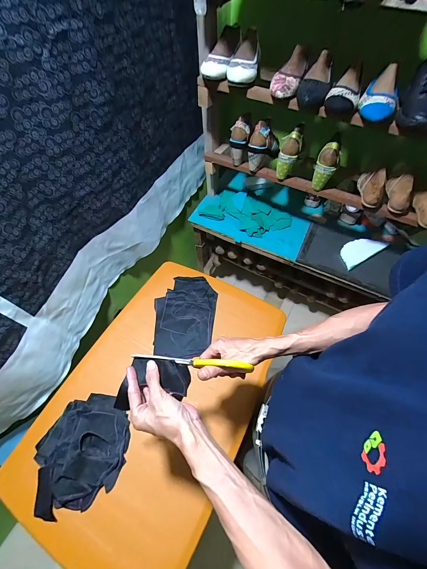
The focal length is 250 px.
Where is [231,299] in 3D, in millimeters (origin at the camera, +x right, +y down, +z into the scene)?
(60, 49, 837)

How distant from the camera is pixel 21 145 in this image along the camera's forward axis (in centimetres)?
49.8

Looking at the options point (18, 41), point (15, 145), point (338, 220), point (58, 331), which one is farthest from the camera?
point (338, 220)

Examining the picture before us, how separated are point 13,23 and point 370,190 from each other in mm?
930

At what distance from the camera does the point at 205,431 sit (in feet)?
1.226

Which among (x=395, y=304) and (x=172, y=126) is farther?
(x=172, y=126)

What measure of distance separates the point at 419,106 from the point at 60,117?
833 millimetres

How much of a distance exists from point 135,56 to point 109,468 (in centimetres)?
99.7

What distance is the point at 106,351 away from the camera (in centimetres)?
76.5

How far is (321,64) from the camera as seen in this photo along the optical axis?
687mm

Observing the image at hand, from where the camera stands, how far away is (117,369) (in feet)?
2.325

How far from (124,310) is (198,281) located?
10.43 inches

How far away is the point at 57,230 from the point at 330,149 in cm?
81.8

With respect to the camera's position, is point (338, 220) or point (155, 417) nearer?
point (155, 417)

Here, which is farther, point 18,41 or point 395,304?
point 18,41

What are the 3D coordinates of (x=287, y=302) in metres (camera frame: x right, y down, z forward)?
(0.489, 0.118, 1.653)

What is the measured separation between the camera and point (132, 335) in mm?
774

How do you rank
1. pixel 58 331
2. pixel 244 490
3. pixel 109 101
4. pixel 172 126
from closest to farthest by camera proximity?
pixel 244 490, pixel 109 101, pixel 58 331, pixel 172 126

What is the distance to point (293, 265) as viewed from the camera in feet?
3.460

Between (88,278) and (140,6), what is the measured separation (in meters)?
0.722

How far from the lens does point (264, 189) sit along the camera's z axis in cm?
124.2

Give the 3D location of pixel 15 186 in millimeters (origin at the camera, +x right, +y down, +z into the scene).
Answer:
(-410, -203, 516)

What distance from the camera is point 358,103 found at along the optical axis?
0.663m
